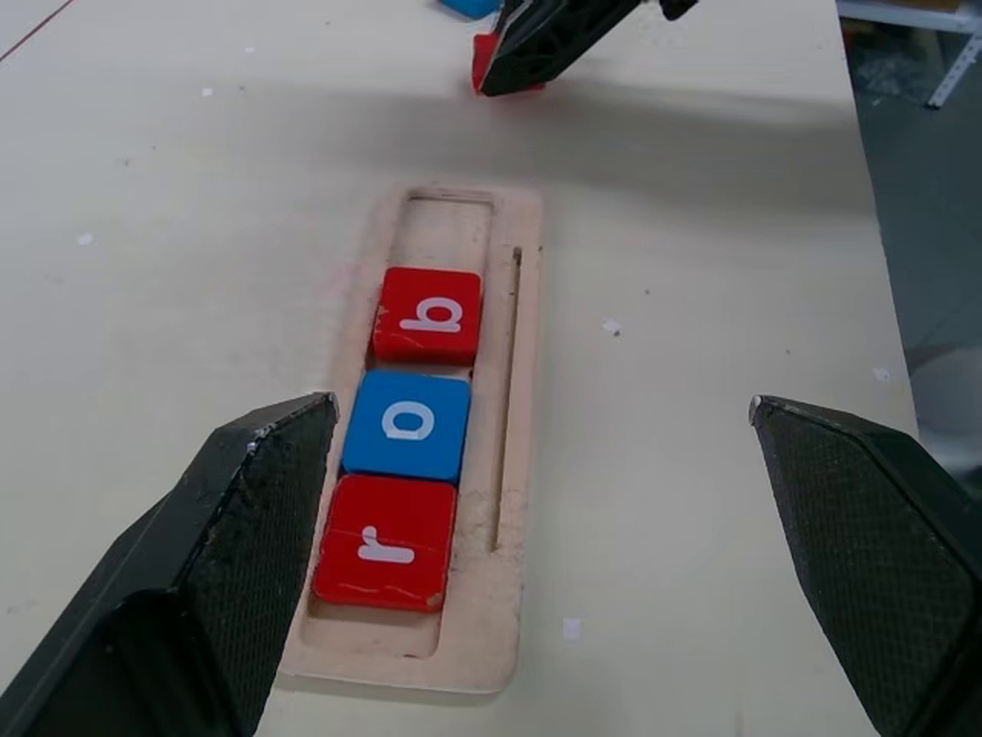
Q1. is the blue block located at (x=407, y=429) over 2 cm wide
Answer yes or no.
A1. Yes

